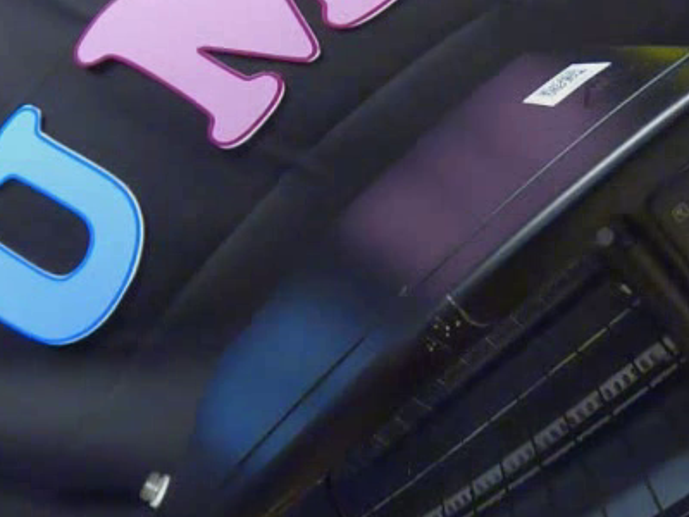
Query: The spot at pixel <493, 185> or the spot at pixel <126, 69>, which one's closer? Answer in a sentence.
Result: Comparing the spot at pixel <126, 69> with the spot at pixel <493, 185>, the nearer to the camera is the spot at pixel <493, 185>.
Query: Camera-to-spot at pixel <217, 243> range? Answer in a sentence.
Result: In this image, the depth of the spot at pixel <217, 243> is roughly 27.4in.
Query: Which of the spot at pixel <405, 26> and the spot at pixel <66, 414> is the camera farther from? Answer in a sentence.
Result: Of the two, the spot at pixel <405, 26> and the spot at pixel <66, 414>, the farther is the spot at pixel <66, 414>.
Query: In the actual world, the spot at pixel <452, 71> is how far from the spot at pixel <155, 226>? Answer in a sentence.
Result: The actual distance between the spot at pixel <452, 71> and the spot at pixel <155, 226> is close to 16.0in.
Query: Tell me how far into the scene the spot at pixel <452, 71> sits, measured from the camera. Answer in a sentence.
Result: The camera is separated from the spot at pixel <452, 71> by 24.8in.
Query: Tell me how far into the scene the spot at pixel <155, 226> sits, measured from the camera. Answer in a sentence.
Result: In camera coordinates, the spot at pixel <155, 226> has a depth of 27.1in.
Query: How far off is the spot at pixel <66, 414> from the spot at pixel <217, 243>? Answer in a sentence.
Result: The distance separating the spot at pixel <217, 243> and the spot at pixel <66, 414> is roughly 14.1in.
Query: Please determine how far apart the spot at pixel <126, 69> and the spot at pixel <493, 185> are. Answer in a sentence.
Result: The spot at pixel <126, 69> and the spot at pixel <493, 185> sit about 24.6in from each other.
